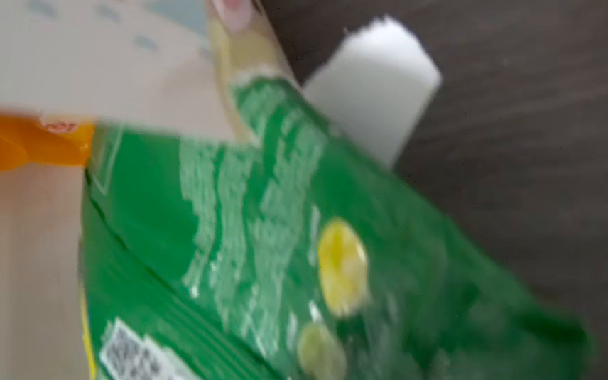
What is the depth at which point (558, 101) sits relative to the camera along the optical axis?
3.34 inches

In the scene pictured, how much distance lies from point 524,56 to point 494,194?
0.090 feet

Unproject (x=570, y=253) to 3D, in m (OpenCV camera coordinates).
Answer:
(0.052, 0.012, 0.085)

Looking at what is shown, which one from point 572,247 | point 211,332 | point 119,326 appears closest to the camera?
point 572,247

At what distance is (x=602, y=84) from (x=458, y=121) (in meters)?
0.031

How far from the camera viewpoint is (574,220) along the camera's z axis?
84 mm

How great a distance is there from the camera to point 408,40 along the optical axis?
11.2 cm

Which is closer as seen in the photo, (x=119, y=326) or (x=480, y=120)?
(x=480, y=120)

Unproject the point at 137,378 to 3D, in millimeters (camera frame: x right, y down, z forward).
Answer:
(-38, 42, 123)

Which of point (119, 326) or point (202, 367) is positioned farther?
point (119, 326)

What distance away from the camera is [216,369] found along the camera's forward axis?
0.345 ft

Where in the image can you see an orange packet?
[11, 141]

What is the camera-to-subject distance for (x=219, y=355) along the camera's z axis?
105 mm

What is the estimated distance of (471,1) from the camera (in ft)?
0.322

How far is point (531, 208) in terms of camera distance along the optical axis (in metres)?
0.090

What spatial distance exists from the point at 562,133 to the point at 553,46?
16 mm

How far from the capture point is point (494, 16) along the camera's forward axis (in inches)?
3.71

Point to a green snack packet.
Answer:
(331, 276)

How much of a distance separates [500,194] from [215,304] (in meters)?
0.064
